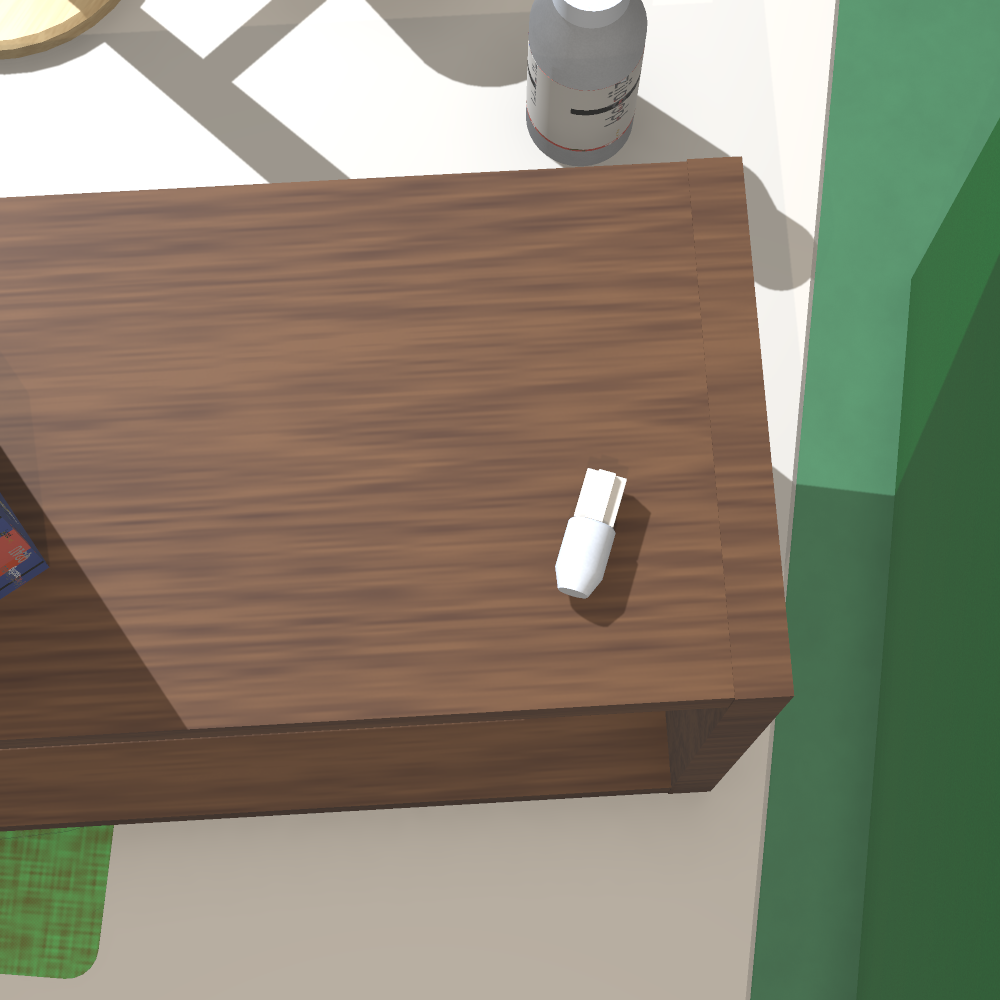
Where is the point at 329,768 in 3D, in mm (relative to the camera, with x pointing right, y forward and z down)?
(-65, 772, 103)

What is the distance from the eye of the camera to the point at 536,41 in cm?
77.7

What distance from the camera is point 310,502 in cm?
58.1

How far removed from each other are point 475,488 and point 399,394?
0.036m

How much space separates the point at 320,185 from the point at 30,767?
286 millimetres

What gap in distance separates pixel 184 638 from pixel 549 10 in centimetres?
31.5

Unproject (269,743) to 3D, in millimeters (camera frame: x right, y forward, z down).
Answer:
(-89, 774, 94)

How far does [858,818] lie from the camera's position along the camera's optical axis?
1.586 meters

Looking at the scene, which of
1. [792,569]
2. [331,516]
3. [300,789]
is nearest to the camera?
[331,516]

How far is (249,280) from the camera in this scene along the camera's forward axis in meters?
0.599

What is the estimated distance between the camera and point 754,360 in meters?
0.592

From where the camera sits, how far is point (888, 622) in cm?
161.0

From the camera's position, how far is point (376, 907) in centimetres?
77.5

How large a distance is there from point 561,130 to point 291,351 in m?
0.270

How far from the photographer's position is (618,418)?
1.930 ft

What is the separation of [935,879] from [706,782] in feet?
1.998

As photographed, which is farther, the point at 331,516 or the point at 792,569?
the point at 792,569

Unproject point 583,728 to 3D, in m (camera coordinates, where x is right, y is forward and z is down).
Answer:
(0.032, 0.776, 0.088)

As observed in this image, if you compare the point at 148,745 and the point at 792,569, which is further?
the point at 792,569

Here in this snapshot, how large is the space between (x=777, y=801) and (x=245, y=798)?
88.7cm

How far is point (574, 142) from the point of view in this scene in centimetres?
83.2

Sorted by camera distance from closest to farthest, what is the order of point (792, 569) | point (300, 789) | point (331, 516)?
point (331, 516)
point (300, 789)
point (792, 569)
